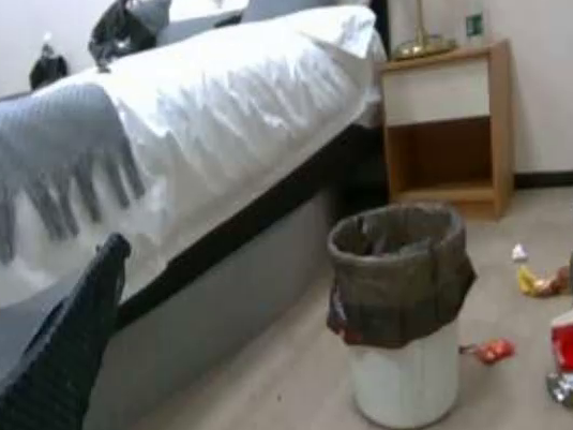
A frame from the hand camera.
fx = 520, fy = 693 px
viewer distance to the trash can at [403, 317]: 0.860 m
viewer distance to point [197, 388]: 1.203 m
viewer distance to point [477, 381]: 1.011 m
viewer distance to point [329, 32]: 1.650 m
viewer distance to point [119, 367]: 1.080 m
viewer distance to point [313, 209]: 1.697 m
